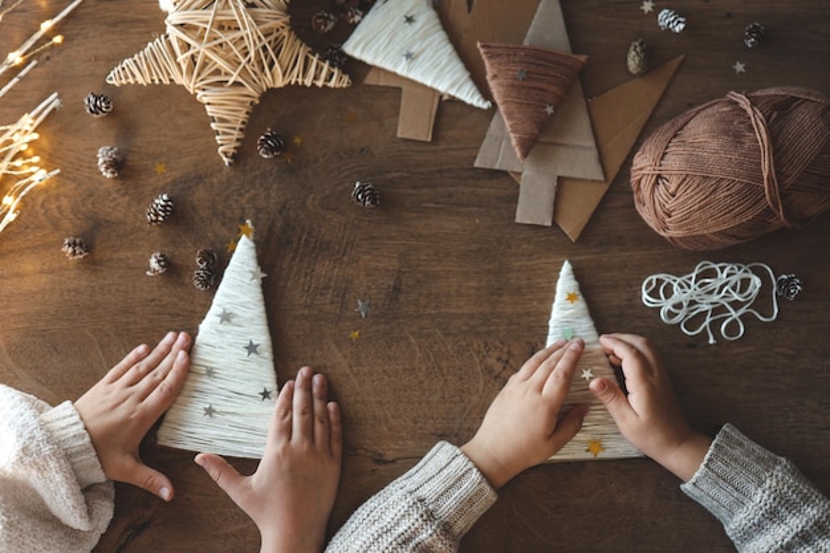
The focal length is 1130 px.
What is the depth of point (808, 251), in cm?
96.3
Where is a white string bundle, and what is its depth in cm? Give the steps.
Location: (710, 297)
Edge pixels: (643, 300), (776, 295)
Apparent size = √((776 - 643)² + (300 - 295)²) = 133 px
Actual size ≈ 11.3 cm
Distance = focal length × actual size / apparent size = 1130 × 11.3 / 133 = 96.0 cm
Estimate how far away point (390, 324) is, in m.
0.975
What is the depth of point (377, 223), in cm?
98.2
